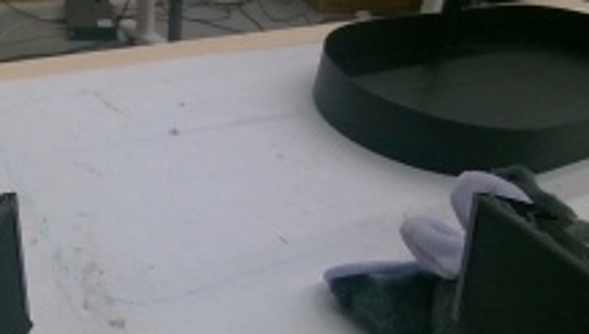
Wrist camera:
| point (479, 256) or point (242, 180) in front | point (479, 256) |
| point (451, 9) → point (283, 20) length (mm) | 2117 |
| point (451, 9)-point (251, 267) closer to camera | point (251, 267) |
